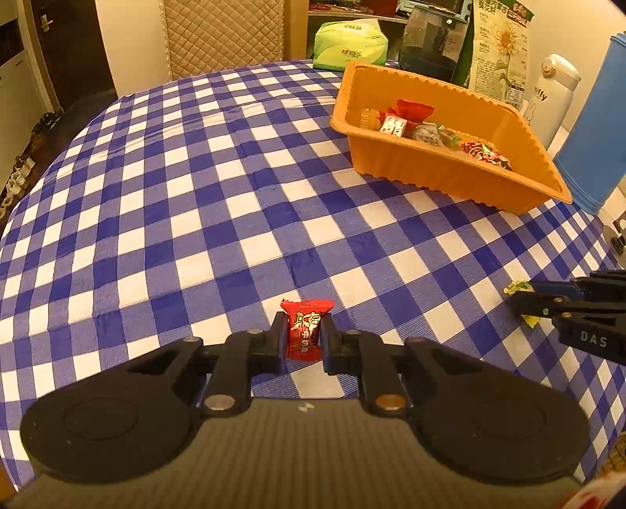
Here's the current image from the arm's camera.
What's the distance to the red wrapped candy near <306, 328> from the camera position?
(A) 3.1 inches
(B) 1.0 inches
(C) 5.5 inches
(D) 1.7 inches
(C) 5.5 inches
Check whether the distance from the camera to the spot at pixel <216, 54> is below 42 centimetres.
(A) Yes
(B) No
(B) No
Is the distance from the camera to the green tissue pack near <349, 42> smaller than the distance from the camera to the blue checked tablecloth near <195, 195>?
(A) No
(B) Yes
(A) No
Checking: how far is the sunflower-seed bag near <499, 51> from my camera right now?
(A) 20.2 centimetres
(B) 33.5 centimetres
(B) 33.5 centimetres
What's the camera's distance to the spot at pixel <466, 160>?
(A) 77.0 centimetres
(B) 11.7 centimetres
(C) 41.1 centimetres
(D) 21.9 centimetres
(D) 21.9 centimetres
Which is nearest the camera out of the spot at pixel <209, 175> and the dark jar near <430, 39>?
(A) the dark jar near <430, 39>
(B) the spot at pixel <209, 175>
(B) the spot at pixel <209, 175>
